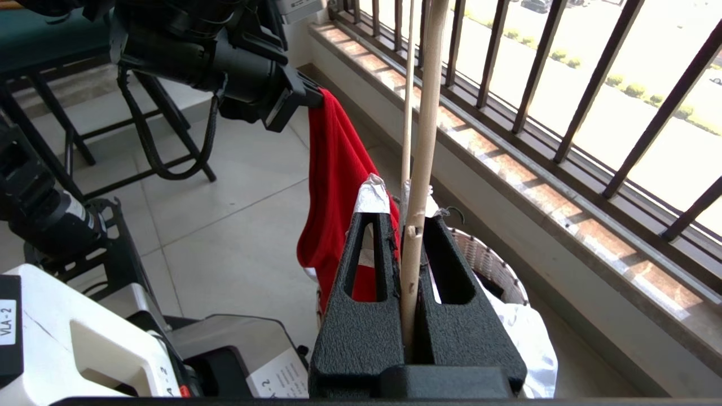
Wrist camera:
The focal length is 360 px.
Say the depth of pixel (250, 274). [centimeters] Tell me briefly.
Looks like 108.6cm.
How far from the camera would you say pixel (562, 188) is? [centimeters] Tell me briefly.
That's 84.5cm.
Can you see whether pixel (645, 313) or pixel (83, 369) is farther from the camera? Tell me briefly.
Pixel (645, 313) lies farther out.
